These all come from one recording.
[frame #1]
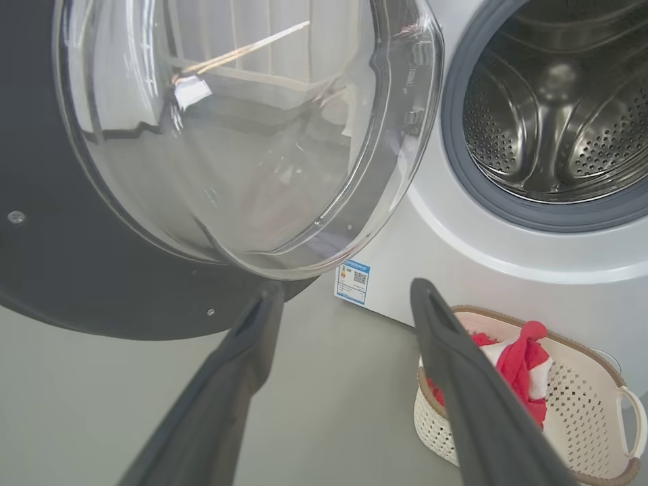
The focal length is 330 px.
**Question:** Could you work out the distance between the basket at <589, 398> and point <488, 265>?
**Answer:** Somewhere around 26.8 centimetres.

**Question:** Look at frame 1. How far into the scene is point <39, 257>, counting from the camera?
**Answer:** Somewhere near 21.9 centimetres.

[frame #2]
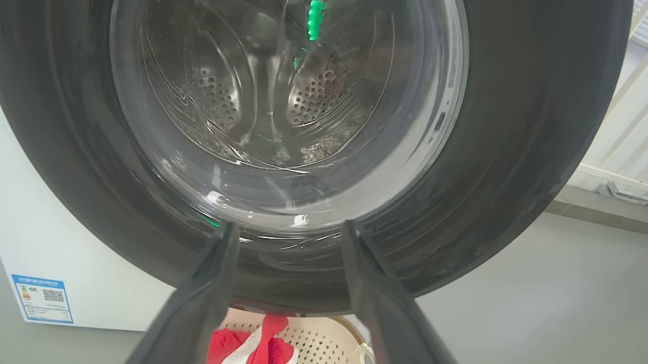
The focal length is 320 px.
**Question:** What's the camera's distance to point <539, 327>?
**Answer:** 90.7 centimetres, roughly.

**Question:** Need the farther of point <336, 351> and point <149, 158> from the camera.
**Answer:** It would be point <336, 351>.

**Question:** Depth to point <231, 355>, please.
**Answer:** It's 37.8 centimetres away.

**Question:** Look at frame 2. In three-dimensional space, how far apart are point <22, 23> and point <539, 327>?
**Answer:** roughly 118.8 centimetres

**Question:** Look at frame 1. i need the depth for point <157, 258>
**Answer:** Point <157, 258> sits about 27.9 centimetres away.

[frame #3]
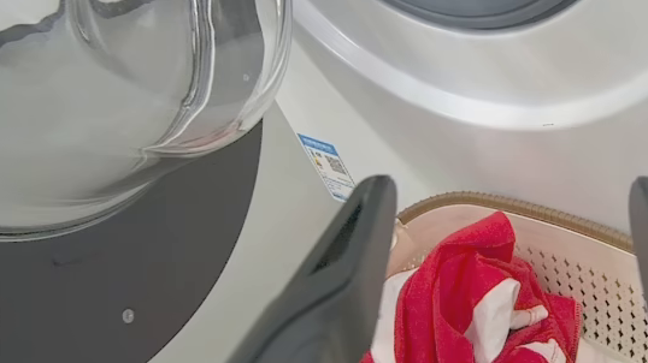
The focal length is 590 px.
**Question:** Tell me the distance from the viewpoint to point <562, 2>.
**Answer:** Close to 35.6 centimetres.

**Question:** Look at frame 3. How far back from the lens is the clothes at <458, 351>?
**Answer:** Maybe 41.7 centimetres.

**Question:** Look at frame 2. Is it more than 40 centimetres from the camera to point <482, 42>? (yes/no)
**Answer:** No.

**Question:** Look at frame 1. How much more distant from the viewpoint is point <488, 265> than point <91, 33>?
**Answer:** About 36.2 centimetres.

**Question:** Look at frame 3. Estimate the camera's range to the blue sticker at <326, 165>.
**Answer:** Approximately 76.6 centimetres.

